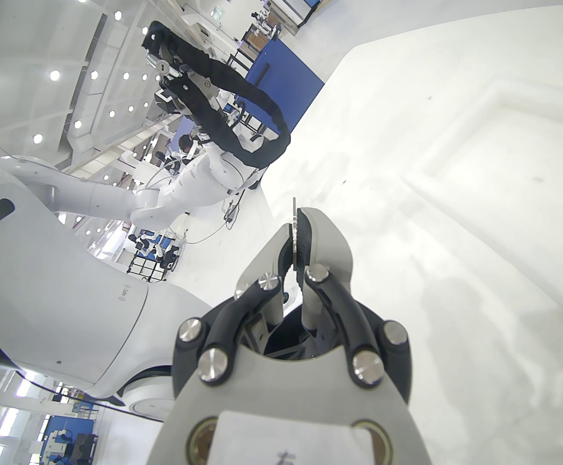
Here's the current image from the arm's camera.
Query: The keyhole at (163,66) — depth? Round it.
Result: 28 cm
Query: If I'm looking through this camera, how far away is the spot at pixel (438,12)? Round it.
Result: 139 cm
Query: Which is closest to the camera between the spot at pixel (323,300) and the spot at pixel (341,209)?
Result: the spot at pixel (323,300)
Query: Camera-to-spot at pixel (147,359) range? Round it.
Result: 35 cm
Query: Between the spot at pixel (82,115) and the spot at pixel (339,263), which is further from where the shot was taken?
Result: the spot at pixel (82,115)
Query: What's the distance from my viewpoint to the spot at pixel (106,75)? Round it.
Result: 404 cm
